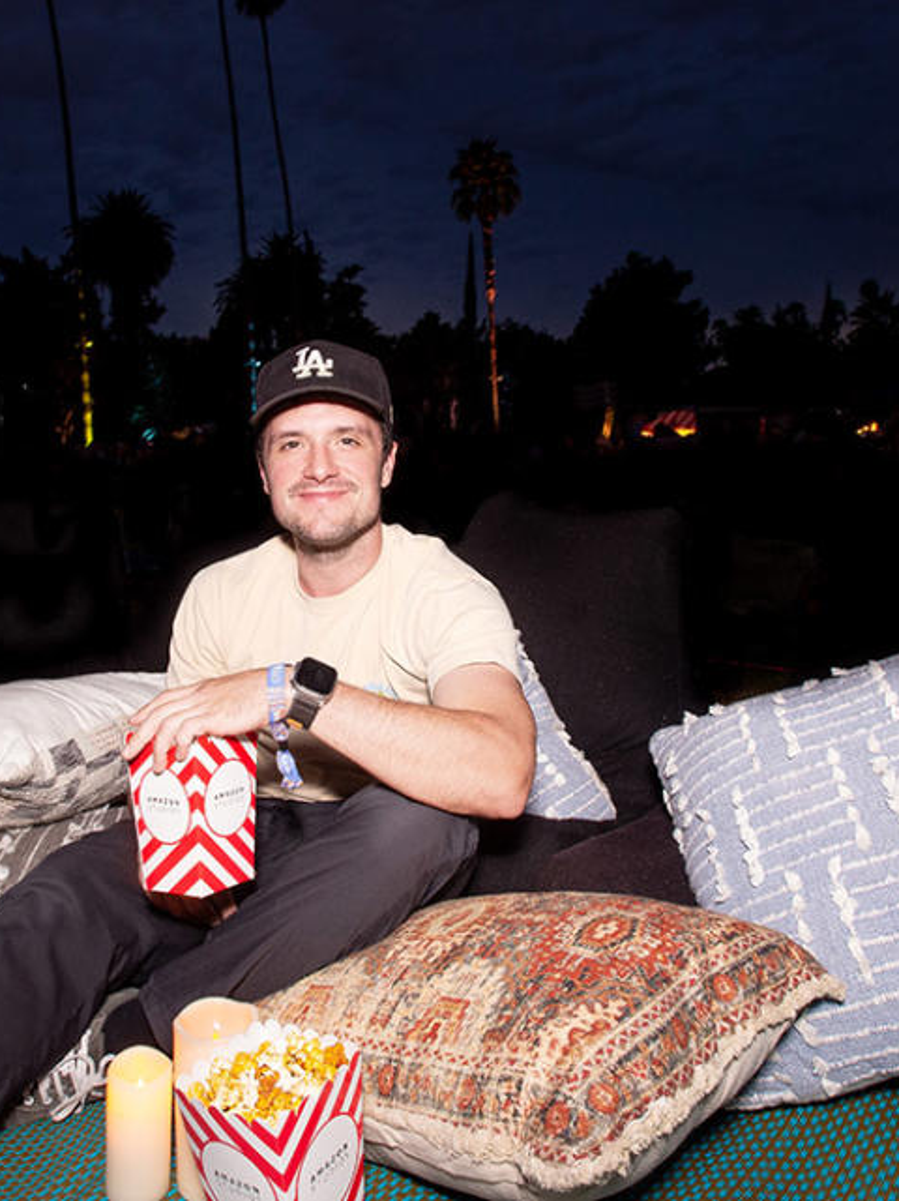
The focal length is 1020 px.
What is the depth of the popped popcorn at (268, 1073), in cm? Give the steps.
Edges: (181, 1090), (354, 1048)
Physical size ≈ 24.6 cm
Size in pixels = sqrt((354 - 181)^2 + (1090 - 1048)^2) = 178 px
Distance = focal length * physical size / size in pixels = 1020 * 24.6 / 178 = 141.0 cm
